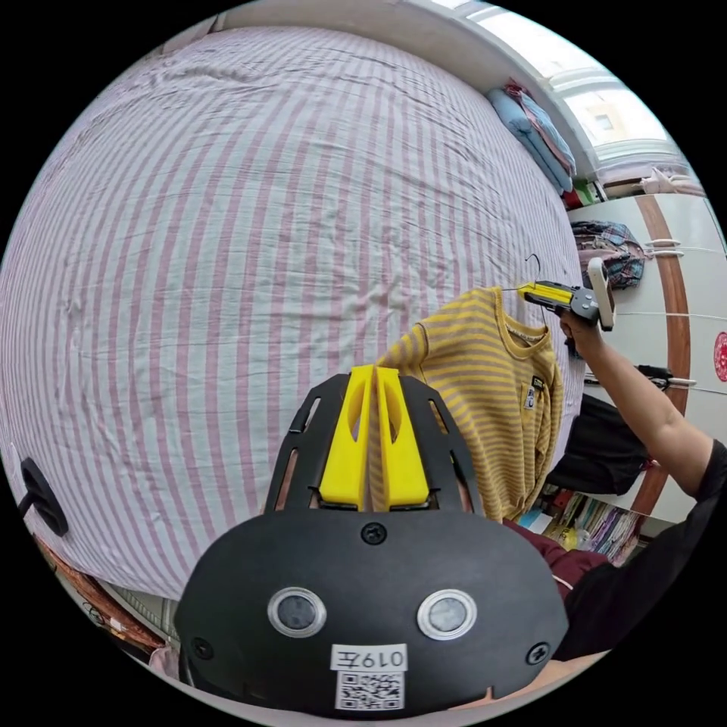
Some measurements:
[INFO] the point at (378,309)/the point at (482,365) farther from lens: the point at (482,365)
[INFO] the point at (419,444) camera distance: 0.077 m
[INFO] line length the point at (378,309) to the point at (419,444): 0.200 m
